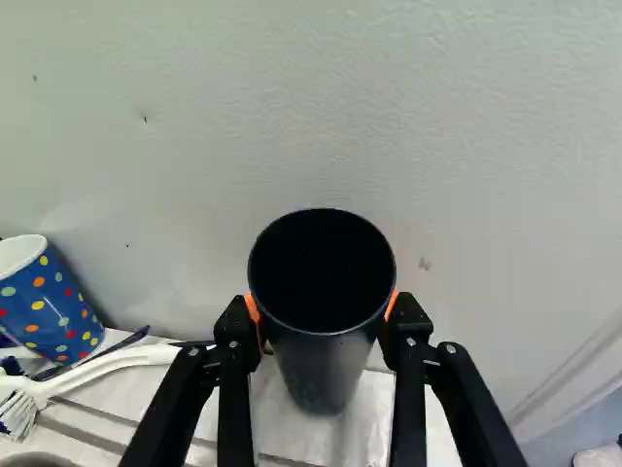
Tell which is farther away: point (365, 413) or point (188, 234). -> point (365, 413)
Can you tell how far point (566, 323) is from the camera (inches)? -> 7.2 inches
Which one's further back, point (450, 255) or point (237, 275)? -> point (237, 275)
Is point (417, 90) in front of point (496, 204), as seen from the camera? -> yes
